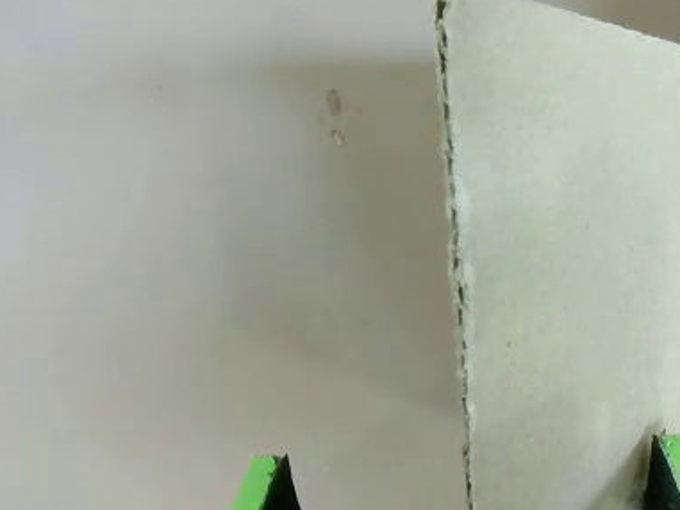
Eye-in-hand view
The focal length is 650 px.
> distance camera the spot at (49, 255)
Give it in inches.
approx. 10.5 in
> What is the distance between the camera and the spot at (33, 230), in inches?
approx. 10.4 in
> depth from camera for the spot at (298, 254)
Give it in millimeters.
approx. 267 mm
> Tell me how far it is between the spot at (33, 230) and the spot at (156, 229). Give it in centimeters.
approx. 5.8 cm
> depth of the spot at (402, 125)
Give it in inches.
approx. 10.2 in
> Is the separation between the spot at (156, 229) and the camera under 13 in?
yes
